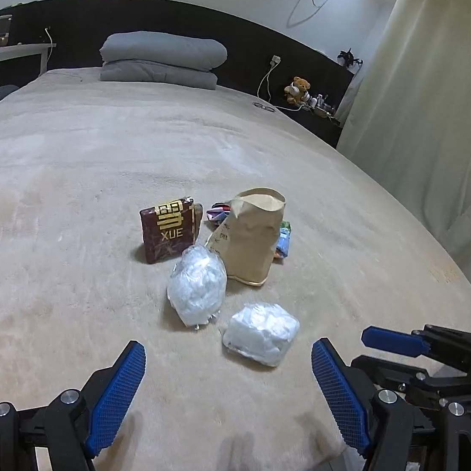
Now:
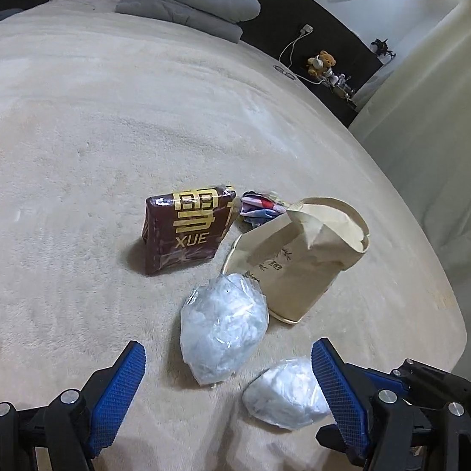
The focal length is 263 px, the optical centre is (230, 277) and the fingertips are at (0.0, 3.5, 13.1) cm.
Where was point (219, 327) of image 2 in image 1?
[186, 272]
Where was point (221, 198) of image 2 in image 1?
[184, 204]
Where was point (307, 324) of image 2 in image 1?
[274, 288]
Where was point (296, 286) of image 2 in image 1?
[247, 253]
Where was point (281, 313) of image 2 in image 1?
[244, 277]
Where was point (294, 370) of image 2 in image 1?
[251, 306]
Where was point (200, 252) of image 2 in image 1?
[180, 243]
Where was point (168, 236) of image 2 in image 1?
[156, 233]
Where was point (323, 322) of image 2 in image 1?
[288, 286]
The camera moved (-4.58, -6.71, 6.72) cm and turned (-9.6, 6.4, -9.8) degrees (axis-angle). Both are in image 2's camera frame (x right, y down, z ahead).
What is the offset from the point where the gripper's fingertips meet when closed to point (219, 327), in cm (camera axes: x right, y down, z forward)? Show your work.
Same point in image 1: (186, 272)
Lens distortion: small
With the camera's turn undone = (186, 272) rotated by (9.6, -6.4, 9.8) degrees = (159, 216)
Disparity in y = 216 - 327 = -111 px
Pixels from centre = 216 - 277 = -61 px
Depth = (focal length × move down - pixels from centre × move ahead) / disparity = (263 × (-6.71) - (-61) × 6.72) / (-111) = (-1764.73 - (-409.92)) / (-111) = -1354.81 / (-111) = 12.2 cm
Right of the camera = (x - centre x) × depth / focal length = (219 - 230) × 12.2 / 263 = -0.5 cm
Down from the camera = (y - centre y) × depth / focal length = (327 - 277) × 12.2 / 263 = 2.3 cm
From the fingertips = (right, down, depth) - fingertips = (-0.5, 2.3, 12.2) - (0.0, 3.5, 13.1) = (-0.5, -1.2, -0.9) cm
If I closed now, would that point be between the fingertips? maybe
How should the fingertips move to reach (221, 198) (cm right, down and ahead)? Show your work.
Same point in image 1: (184, 204)
Lens distortion: small
With the camera's turn undone = (184, 204) rotated by (9.6, -6.4, 9.8) degrees = (167, 141)
Disparity in y = 141 - 198 = -57 px
Pixels from centre = 141 - 277 = -136 px
Depth = (focal length × move down - pixels from centre × move ahead) / disparity = (263 × (-6.71) - (-136) × 6.72) / (-57) = (-1764.73 - (-913.92)) / (-57) = -850.81 / (-57) = 14.9 cm
Right of the camera ≈ -0.5 cm
Down from the camera ≈ -4.6 cm
From the fingertips = (right, down, depth) - fingertips = (-0.5, -4.6, 14.9) - (0.0, 3.5, 13.1) = (-0.5, -8.1, 1.8) cm
If I closed now, would that point be between the fingertips? no
